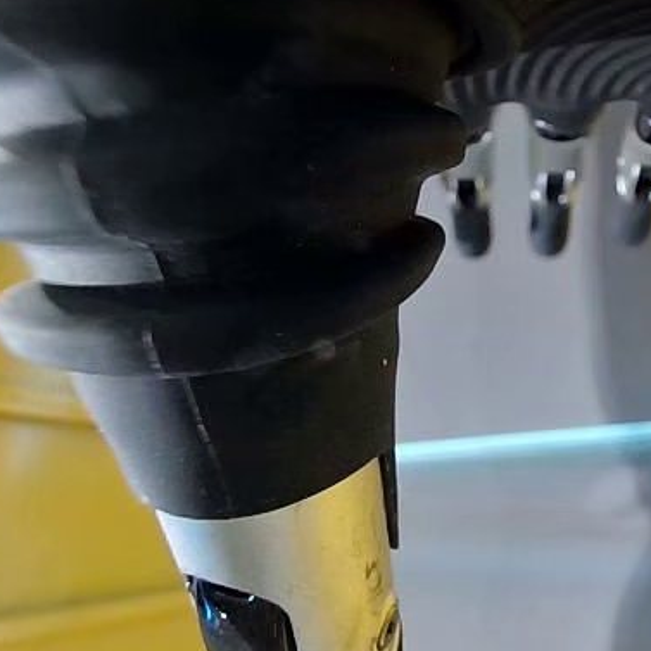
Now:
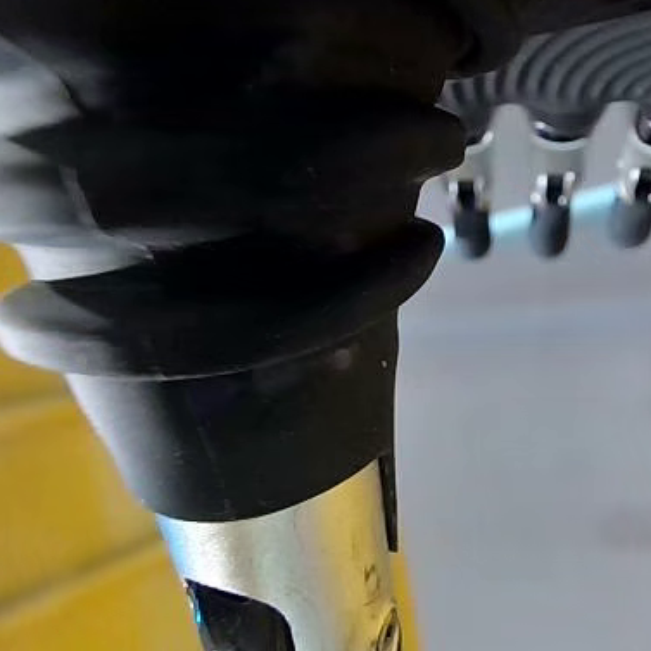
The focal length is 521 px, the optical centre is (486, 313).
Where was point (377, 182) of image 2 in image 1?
on the gripper
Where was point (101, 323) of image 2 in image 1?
on the gripper
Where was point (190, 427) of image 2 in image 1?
on the gripper
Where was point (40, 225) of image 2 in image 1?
on the gripper
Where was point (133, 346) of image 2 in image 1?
on the gripper
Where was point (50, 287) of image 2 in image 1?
on the gripper
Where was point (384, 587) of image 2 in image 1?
on the gripper
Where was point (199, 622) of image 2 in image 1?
on the gripper
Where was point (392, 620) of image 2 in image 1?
on the gripper
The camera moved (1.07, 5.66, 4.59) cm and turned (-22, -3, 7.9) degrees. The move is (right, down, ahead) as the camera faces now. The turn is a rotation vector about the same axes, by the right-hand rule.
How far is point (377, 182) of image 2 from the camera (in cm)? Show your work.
Same point in image 1: it moves with the camera, so can't triangulate
Depth by eye ~ 6.2 cm
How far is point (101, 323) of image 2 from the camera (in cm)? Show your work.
Same point in image 1: it moves with the camera, so can't triangulate
Depth by eye ~ 5.7 cm
